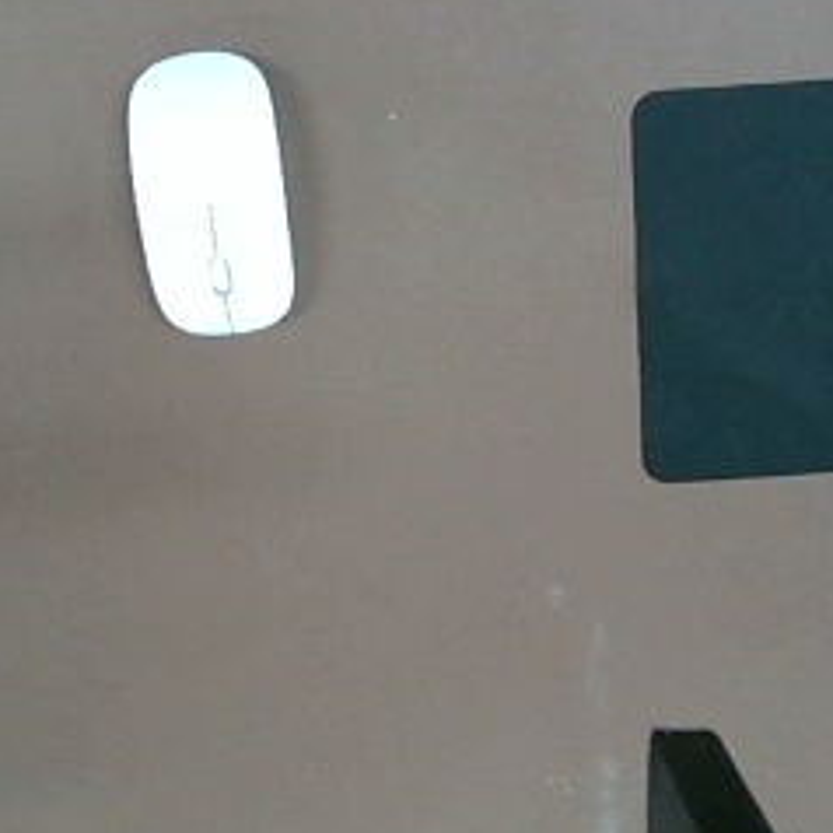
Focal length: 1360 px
<question>What's the depth to the mouse seen at (x=201, y=106)? Report lengths in centimetres.</question>
<answer>52.7</answer>
<question>The mouse seen at (x=201, y=106) — how long is it? Report lengths in centimetres.</question>
<answer>11.1</answer>
<question>How wide is the mouse seen at (x=201, y=106) from the gripper's point of view? Report lengths in centimetres.</question>
<answer>5.6</answer>
